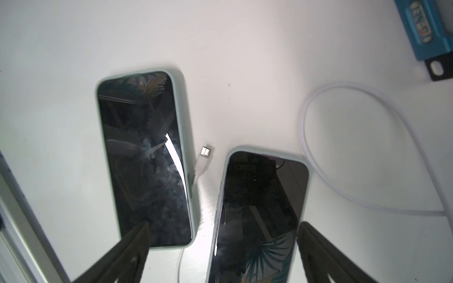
1. Does the hand's line of travel pass the phone at <139, 100> at a distance of 0.05 m or less? Reply YES or NO.
NO
2. how far ahead along the gripper direction is the phone at <139, 100>
Give it in meters. Answer in a sentence.
Along where the gripper points, the separation between its tips and the phone at <139, 100> is 0.073 m.
